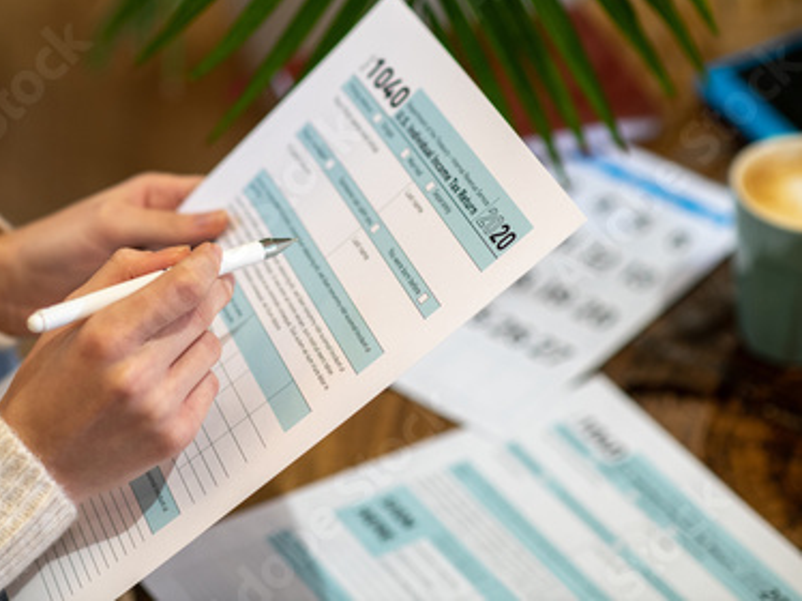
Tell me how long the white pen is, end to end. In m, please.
0.133
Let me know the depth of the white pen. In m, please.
0.771
